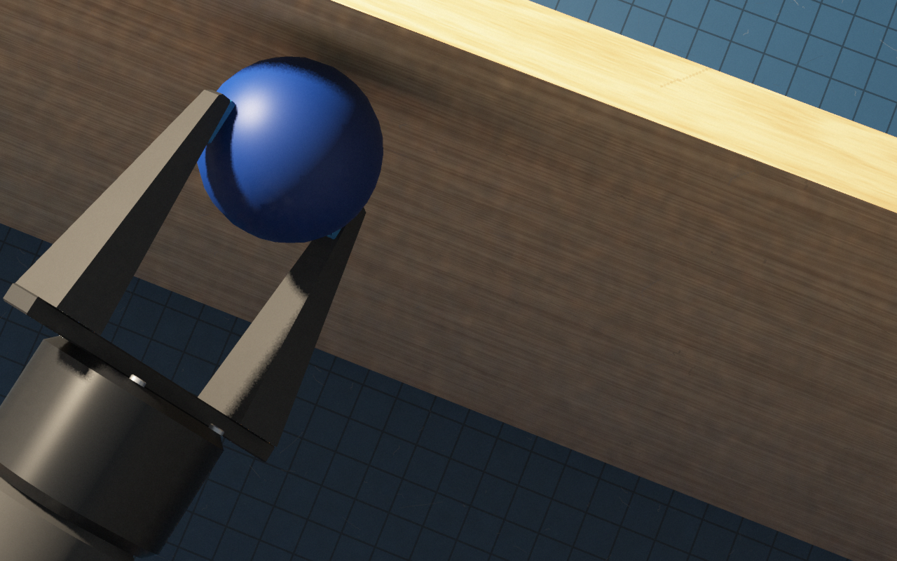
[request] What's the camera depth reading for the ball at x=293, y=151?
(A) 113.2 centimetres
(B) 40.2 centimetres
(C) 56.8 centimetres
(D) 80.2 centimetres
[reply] (C)
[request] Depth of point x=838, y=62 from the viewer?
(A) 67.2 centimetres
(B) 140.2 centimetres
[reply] (B)
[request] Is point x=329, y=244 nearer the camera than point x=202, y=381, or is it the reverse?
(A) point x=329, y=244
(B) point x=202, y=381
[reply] (A)
